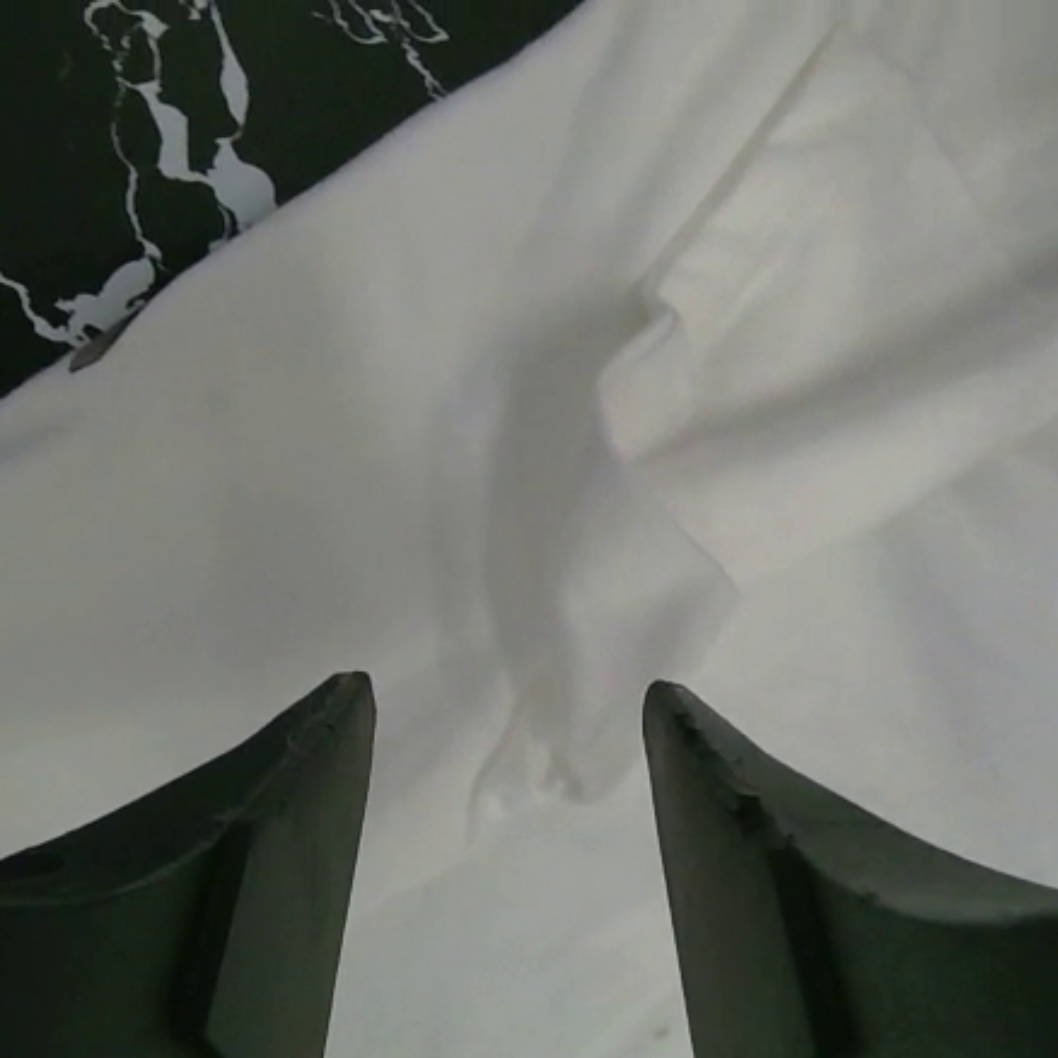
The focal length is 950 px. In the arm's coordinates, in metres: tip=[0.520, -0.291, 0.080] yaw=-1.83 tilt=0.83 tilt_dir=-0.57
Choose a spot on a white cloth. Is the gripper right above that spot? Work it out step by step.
White cloth: pixel (810, 361)
Going straight down, the gripper lands at: (430, 657)
Error right in the picture ~ 0.087 m
Error up in the picture ~ 0.066 m
Picture right, in the arm's axes = (cos(yaw), sin(yaw)) = (cos(-1.83), sin(-1.83)) = (-0.256, -0.967)
Picture up, in the arm's axes = (-sin(yaw), cos(yaw)) = (0.967, -0.256)
Move = error right * picture right + error up * picture up = 0.087 * (-0.256, -0.967) + 0.066 * (0.967, -0.256) = (0.042, -0.101) m
New position = tip + move = (0.520, -0.291) + (0.042, -0.101) = (0.562, -0.392) m
Distance to move = sqrt(0.042**2 + (-0.101)**2) = 0.109 m
Lined up (within 0.02 m)? 0.109 >= 0.02, so no
